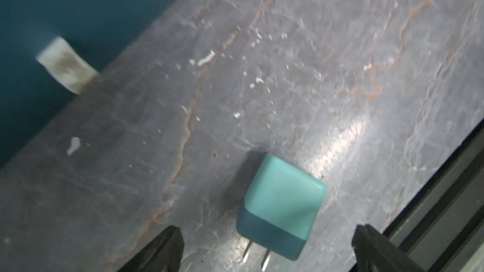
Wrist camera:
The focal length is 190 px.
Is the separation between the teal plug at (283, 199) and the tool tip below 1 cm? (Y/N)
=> N
